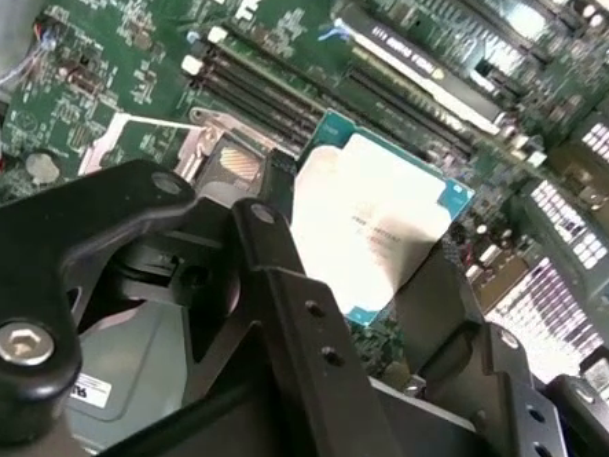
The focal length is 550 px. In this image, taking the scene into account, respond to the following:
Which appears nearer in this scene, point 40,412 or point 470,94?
point 40,412

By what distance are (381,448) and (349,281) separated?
8.8 cm

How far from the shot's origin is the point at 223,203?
0.401 feet

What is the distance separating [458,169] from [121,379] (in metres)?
0.231

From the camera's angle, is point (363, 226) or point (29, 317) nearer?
point (29, 317)

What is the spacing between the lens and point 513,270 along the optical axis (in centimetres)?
33.5

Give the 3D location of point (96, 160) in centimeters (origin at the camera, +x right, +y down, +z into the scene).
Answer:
(-10.6, -3.4, 27.9)

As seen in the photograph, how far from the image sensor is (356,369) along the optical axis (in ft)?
0.263

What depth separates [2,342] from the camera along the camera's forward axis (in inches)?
2.46

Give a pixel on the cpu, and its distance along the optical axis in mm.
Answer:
(373, 223), 147 mm

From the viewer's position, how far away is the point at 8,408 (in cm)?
5.9

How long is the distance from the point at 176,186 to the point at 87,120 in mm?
243

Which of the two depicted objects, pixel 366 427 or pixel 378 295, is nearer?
pixel 366 427

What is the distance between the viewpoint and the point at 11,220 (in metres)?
0.081

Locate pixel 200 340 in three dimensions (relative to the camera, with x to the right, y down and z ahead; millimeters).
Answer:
(-21, 22, 107)

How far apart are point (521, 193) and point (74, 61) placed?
0.272m

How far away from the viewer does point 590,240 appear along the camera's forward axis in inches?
10.31

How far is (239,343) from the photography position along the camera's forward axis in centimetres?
9.3
